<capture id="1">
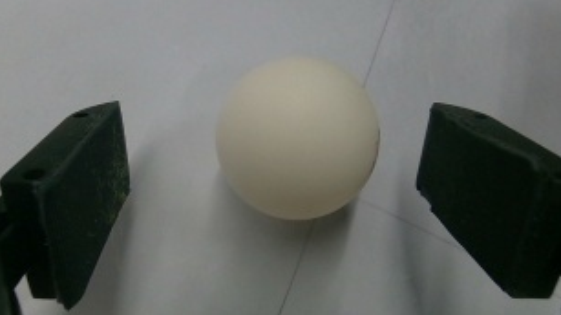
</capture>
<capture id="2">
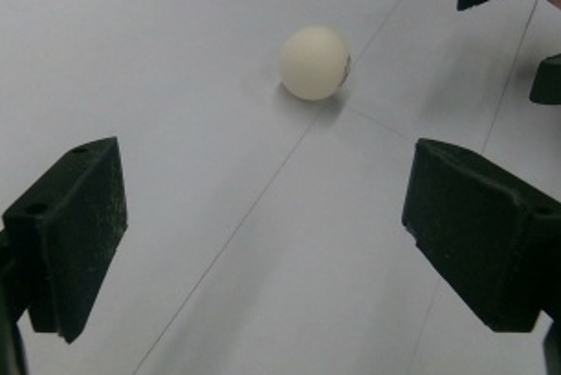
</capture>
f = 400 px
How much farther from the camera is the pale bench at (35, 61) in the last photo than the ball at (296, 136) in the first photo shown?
15.1 centimetres
